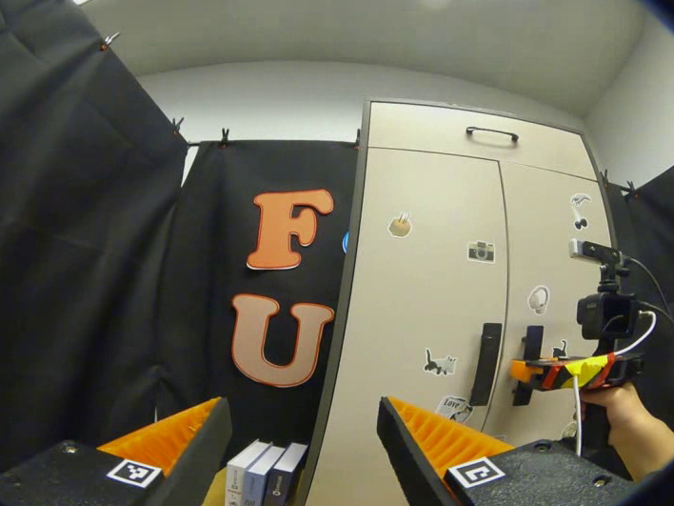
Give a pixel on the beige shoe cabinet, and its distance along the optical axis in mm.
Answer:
[433,134], 605 mm

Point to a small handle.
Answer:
[491,134]

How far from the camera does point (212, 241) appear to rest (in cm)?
106.5

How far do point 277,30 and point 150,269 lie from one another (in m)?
2.350

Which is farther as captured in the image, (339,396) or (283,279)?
(283,279)

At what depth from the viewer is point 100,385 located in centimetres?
58.3

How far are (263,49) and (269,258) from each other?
2323 millimetres

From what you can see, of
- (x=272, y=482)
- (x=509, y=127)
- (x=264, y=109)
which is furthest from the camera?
(x=264, y=109)

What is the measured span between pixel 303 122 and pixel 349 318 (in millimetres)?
1880

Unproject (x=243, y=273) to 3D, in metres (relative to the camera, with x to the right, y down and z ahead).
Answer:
(-0.327, 0.080, 1.026)

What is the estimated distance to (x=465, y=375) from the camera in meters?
0.434

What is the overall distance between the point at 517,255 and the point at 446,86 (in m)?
2.317

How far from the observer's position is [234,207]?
110.8 centimetres

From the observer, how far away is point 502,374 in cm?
41.7

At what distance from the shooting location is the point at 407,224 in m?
0.530

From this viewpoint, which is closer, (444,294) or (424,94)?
(444,294)

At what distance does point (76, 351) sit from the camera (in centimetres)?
52.2

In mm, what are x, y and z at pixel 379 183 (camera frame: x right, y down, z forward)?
(83, -151, 568)

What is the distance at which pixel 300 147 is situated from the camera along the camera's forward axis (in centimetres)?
119.9
